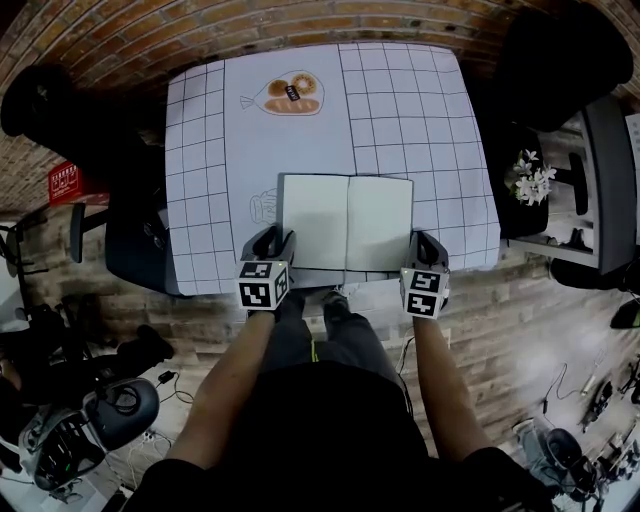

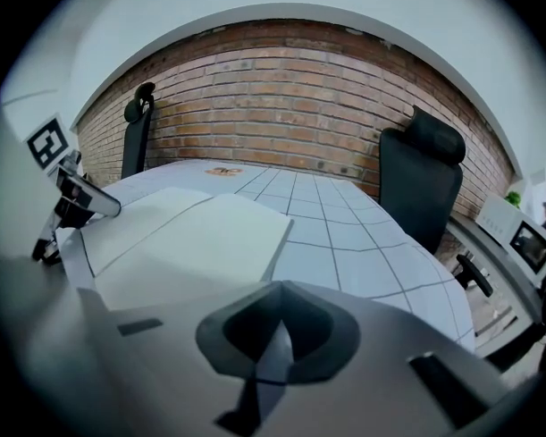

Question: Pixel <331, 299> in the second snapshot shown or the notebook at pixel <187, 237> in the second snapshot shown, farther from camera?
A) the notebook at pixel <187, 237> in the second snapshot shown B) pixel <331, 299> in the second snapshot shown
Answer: A

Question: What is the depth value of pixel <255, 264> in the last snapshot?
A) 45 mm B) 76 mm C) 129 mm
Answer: C

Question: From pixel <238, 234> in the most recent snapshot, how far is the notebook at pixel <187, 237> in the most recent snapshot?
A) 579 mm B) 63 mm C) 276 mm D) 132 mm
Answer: B

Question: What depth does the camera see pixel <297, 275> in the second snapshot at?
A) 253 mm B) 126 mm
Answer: B

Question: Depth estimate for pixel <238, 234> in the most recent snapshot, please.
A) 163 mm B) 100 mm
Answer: A

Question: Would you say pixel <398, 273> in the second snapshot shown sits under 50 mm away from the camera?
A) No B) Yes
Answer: A

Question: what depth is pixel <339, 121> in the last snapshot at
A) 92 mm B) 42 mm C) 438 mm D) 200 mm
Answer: C

